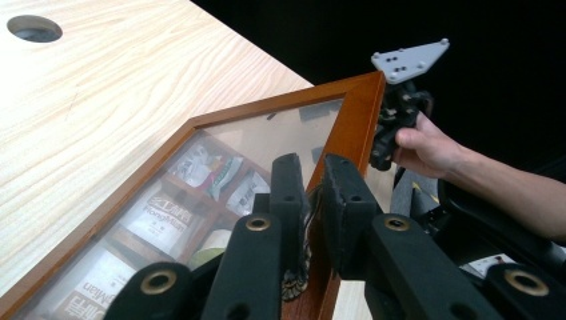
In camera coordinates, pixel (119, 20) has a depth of 41.4 cm.
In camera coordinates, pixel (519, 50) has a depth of 57.5 cm.
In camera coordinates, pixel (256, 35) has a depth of 73.9 cm.
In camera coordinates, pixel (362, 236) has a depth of 7.9 cm.
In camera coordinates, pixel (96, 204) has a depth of 26.6 cm.
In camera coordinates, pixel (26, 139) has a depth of 27.0 cm.
